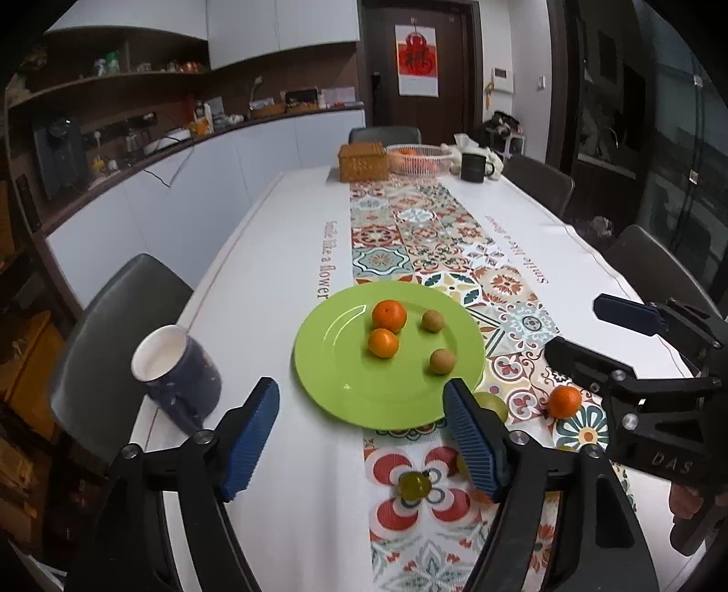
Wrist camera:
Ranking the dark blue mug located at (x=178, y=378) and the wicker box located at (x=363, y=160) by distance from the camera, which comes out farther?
The wicker box.
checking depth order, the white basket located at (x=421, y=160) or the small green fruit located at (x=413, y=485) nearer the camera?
The small green fruit.
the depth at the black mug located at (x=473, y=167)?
Approximately 0.777 m.
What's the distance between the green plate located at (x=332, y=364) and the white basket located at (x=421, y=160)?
Approximately 0.785 m.
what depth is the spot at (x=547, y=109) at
Approximately 1.197 m.
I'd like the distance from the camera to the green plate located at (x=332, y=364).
Approximately 0.308 m.
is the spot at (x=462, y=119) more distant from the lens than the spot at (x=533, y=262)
Yes.
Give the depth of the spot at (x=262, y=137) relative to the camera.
Approximately 1.554 m.
